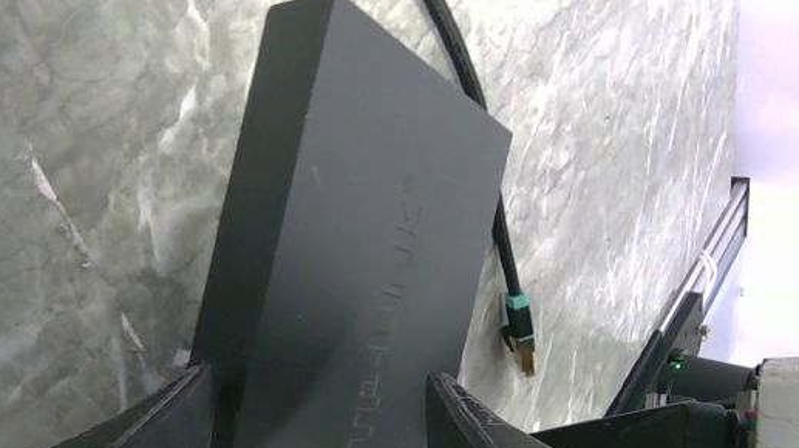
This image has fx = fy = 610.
* **sideways move to the black switch box near (367, 173):** right by 1.2cm
